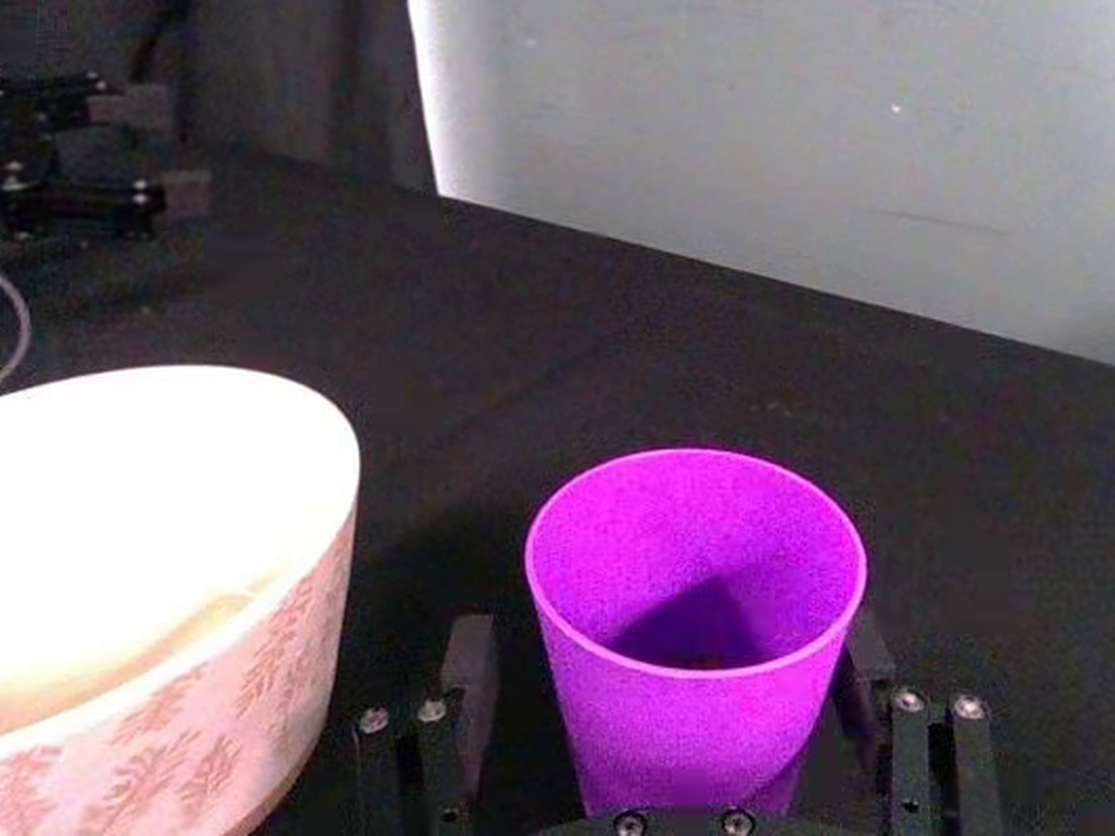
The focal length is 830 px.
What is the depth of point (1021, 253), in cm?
67.8
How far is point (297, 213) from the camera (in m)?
0.602
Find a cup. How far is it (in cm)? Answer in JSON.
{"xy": [698, 578], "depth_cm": 19.6}
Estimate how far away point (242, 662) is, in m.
0.154
